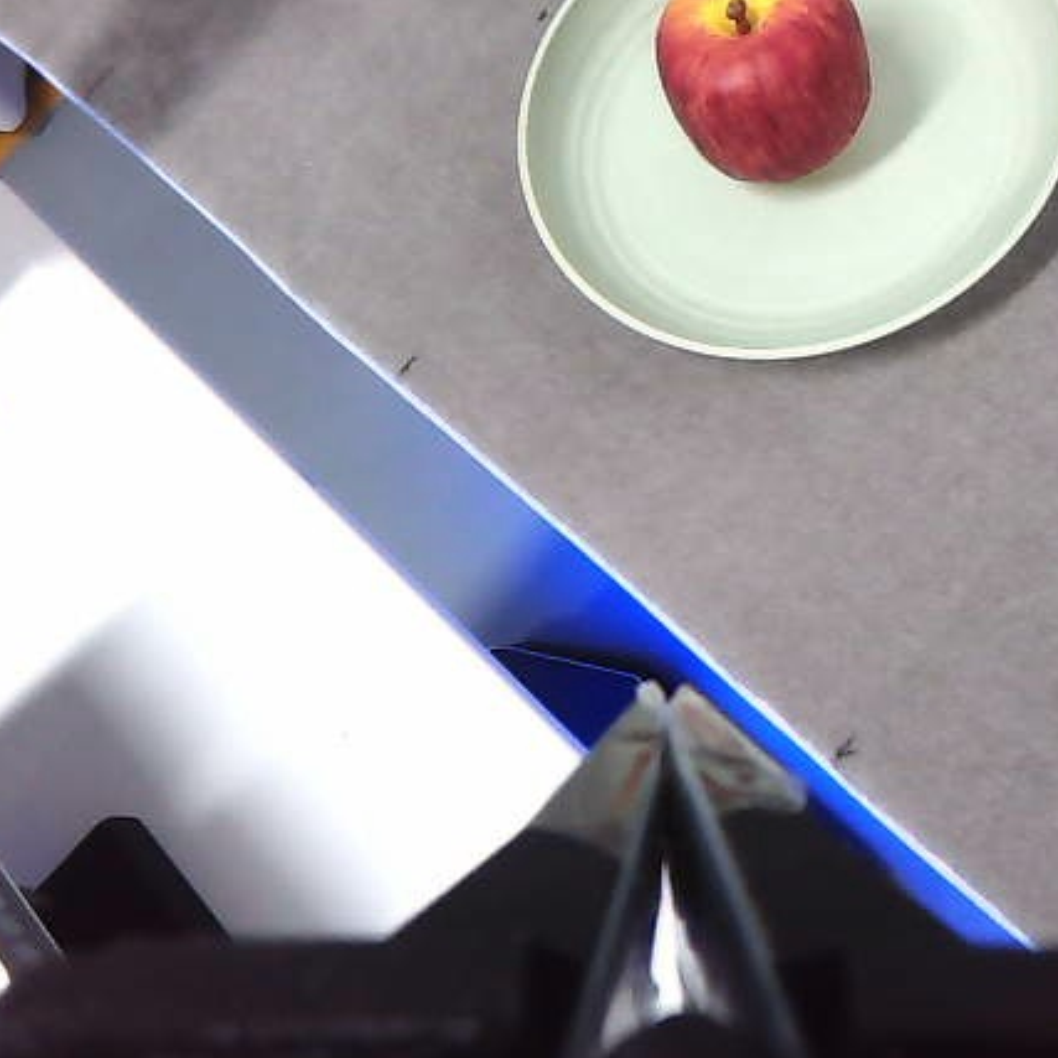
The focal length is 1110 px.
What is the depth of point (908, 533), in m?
0.374
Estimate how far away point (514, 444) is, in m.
0.415
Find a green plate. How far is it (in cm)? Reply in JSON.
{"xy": [898, 241], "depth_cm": 39.7}
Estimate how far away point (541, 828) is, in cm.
9.6
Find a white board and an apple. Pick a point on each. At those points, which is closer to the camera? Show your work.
White board: pixel (154, 588), depth: about 42.8 cm
Apple: pixel (761, 55), depth: about 35.8 cm
Compare the depths: 35.8 < 42.8
Closer: apple
